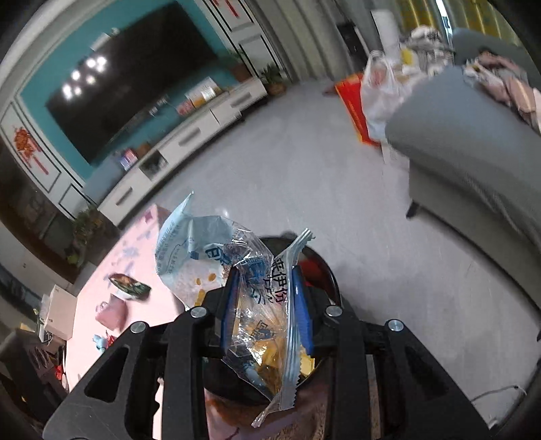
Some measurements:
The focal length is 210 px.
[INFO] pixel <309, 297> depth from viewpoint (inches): 3.5
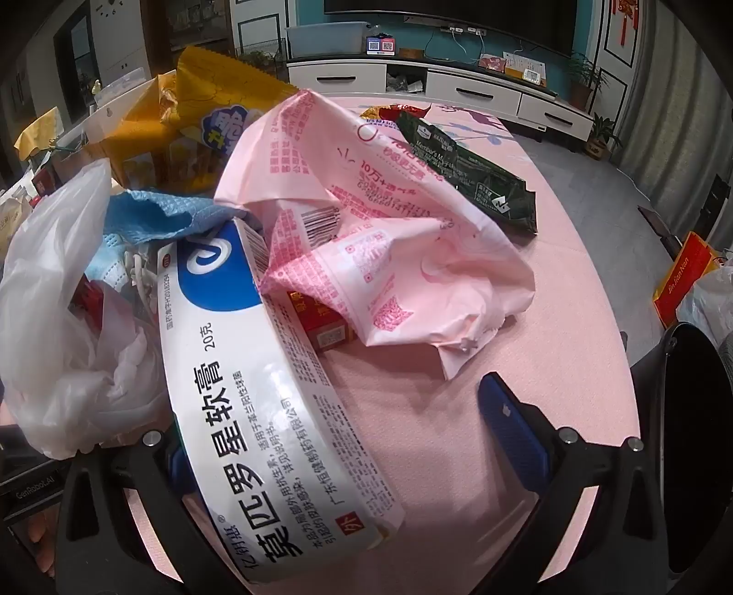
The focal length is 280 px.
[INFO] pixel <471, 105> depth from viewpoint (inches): 52.2
